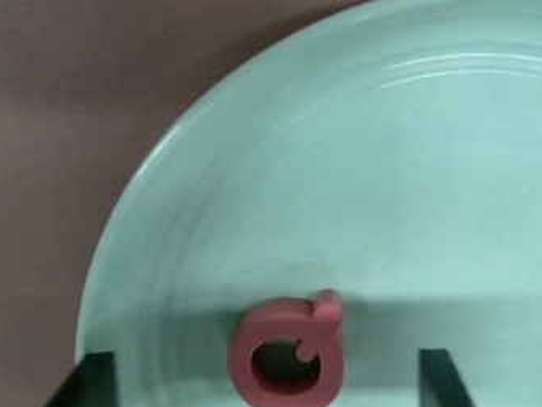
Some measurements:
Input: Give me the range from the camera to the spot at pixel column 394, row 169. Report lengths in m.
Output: Close to 0.154 meters.
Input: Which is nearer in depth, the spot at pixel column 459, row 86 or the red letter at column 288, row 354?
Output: Should be the spot at pixel column 459, row 86.
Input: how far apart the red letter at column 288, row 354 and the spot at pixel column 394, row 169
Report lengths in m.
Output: 0.058 meters or so.
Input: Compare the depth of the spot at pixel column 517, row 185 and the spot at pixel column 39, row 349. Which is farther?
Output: Looks like the spot at pixel column 39, row 349.
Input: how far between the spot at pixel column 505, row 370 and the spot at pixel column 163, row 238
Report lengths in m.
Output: Approximately 0.098 meters.
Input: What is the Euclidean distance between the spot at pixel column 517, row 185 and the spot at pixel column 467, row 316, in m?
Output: Straight line: 0.038 meters.
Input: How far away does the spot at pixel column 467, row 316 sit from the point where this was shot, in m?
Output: The camera is 0.166 meters from the spot at pixel column 467, row 316.
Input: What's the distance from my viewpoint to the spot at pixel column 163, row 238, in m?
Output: Estimated at 0.156 meters.
